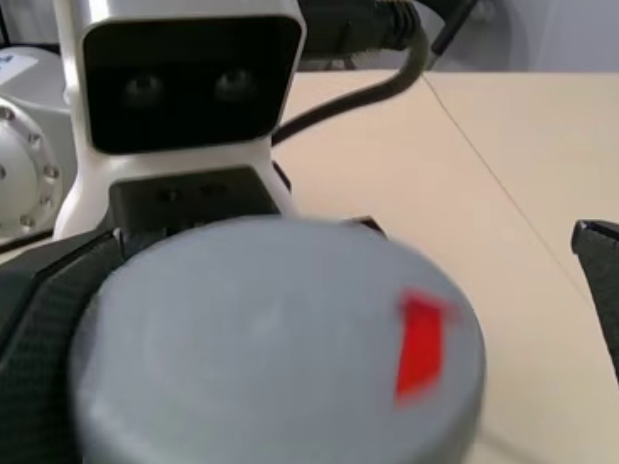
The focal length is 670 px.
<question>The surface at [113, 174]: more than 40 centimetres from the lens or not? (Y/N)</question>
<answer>N</answer>
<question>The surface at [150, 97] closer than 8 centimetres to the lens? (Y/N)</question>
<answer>N</answer>
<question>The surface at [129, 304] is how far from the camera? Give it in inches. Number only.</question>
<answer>3.1</answer>
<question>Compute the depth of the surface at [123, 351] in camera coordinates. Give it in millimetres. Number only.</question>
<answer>75</answer>
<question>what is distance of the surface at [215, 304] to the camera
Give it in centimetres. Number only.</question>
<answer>7.7</answer>
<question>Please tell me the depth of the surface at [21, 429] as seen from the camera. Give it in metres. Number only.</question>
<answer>0.065</answer>
